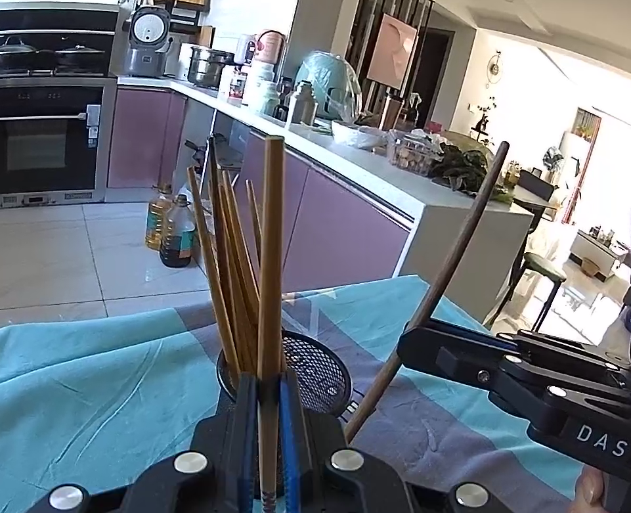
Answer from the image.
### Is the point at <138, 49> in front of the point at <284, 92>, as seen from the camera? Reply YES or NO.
NO

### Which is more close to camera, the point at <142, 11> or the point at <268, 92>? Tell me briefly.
That would be the point at <268, 92>.

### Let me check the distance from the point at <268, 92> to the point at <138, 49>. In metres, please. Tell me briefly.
It's about 1.2 m.

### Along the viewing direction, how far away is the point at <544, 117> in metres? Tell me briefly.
4.2 m, roughly.

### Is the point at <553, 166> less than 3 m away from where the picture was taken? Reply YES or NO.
NO

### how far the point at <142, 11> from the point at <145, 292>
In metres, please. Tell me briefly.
Close to 1.8 m.

